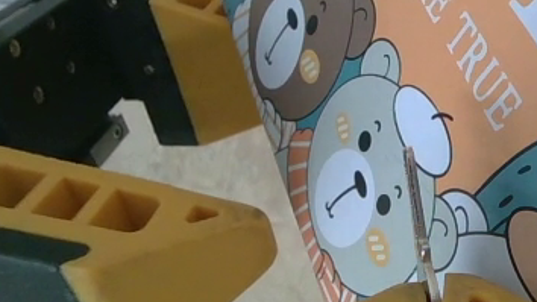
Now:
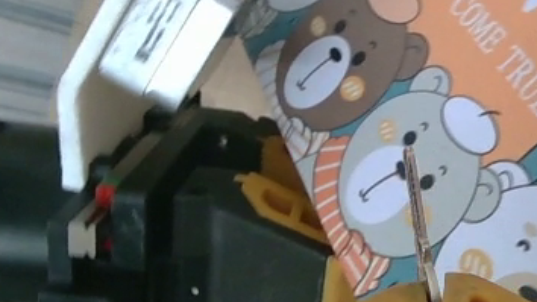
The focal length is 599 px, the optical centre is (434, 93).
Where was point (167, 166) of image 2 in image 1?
moved
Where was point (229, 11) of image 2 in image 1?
moved
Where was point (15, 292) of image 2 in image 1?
out of view
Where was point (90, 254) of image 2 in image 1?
out of view
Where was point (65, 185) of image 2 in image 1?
out of view
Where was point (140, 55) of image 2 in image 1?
out of view
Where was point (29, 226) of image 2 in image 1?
out of view
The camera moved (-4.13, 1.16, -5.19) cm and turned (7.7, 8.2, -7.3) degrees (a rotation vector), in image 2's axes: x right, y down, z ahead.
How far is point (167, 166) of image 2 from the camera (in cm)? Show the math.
Match in image 1: it moved, so can't triangulate
Depth ≈ 17.1 cm
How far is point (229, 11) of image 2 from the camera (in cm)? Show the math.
Match in image 1: it moved, so can't triangulate
Depth ≈ 15.4 cm
